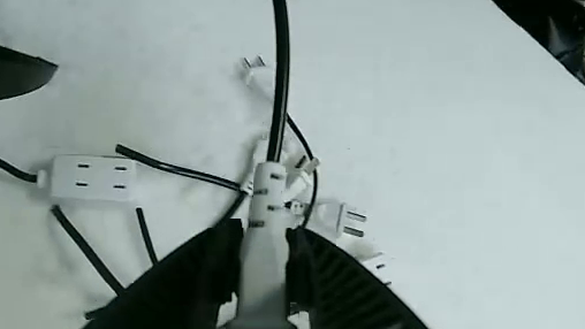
- I'd like the distance from the camera to the white two-prong plug. [inches]
- Its depth is about 14.0 inches.
- Quick check: width of the white outlet block, in inches?
- Close to 1.1 inches.
- What's the distance from my viewpoint to the white outlet block, in inches?
- Looks like 12.4 inches.
